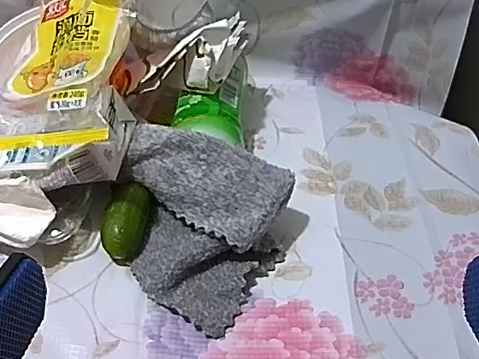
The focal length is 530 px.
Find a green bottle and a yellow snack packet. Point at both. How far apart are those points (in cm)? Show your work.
Green bottle: pixel (211, 108), depth: about 43.3 cm
Yellow snack packet: pixel (70, 48), depth: about 39.4 cm
Gap across the image: about 11.9 cm
Depth gap = 43.3 - 39.4 = 3.9 cm
Total distance = sqrt(gap across the image^2 + depth gap^2) = sqrt(11.9^2 + 3.9^2) = 12.5 cm
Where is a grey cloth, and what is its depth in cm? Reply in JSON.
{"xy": [211, 214], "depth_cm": 37.3}
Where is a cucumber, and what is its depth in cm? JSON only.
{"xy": [126, 221], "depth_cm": 37.1}
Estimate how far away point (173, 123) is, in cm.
43.0
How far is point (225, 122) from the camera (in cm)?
42.1
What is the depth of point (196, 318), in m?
0.331
